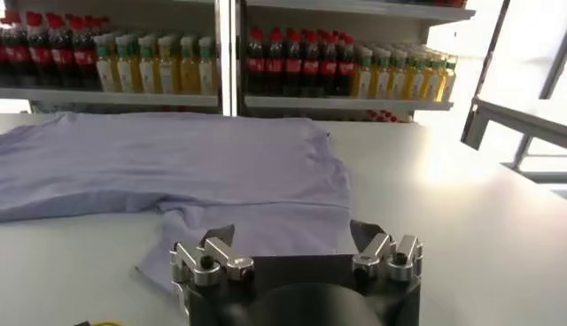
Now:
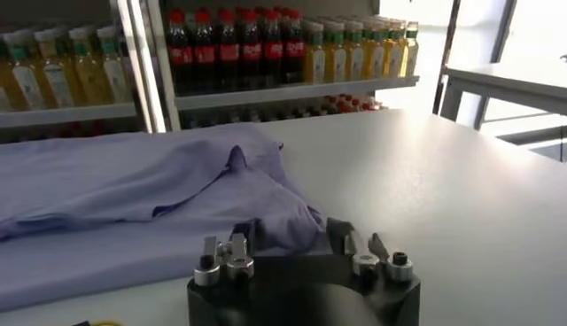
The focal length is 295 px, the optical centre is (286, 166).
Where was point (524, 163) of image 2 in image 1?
[478, 161]
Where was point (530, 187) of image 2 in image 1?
[471, 172]
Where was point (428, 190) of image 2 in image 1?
[409, 164]
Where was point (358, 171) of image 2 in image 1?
[372, 151]
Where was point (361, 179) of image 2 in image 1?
[372, 155]
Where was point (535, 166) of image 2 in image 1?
[484, 164]
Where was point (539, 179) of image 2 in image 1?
[481, 169]
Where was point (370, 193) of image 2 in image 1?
[375, 161]
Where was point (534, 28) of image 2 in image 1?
out of view
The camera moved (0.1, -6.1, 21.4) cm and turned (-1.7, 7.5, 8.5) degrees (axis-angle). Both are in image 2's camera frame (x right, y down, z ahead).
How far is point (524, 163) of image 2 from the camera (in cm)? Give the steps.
Same point in image 1: (478, 161)
Lens distortion: small
Without the rotation = (478, 161) rotated by (1.7, -7.5, -8.5) degrees = (424, 129)
Parallax in x = 424 − 524 = -100 px
Pixels from centre = 424 − 286 = 138 px
Depth = (focal length × move right − pixels from centre × move ahead) ÷ parallax = (295 × 0.1 − 138 × 21.4) ÷ (-100) = (29.5 − 2953.2) ÷ (-100) = -2923.7 ÷ (-100) = 29.2 cm
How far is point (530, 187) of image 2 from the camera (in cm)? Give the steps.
Same point in image 1: (471, 172)
Lens distortion: small
Without the rotation = (471, 172) rotated by (1.7, -7.5, -8.5) degrees = (420, 140)
Parallax in x = 420 − 530 = -110 px
Pixels from centre = 420 − 286 = 134 px
Depth = (focal length × move right − pixels from centre × move ahead) ÷ parallax = (295 × 0.1 − 134 × 21.4) ÷ (-110) = (29.5 − 2867.6) ÷ (-110) = -2838.1 ÷ (-110) = 25.8 cm
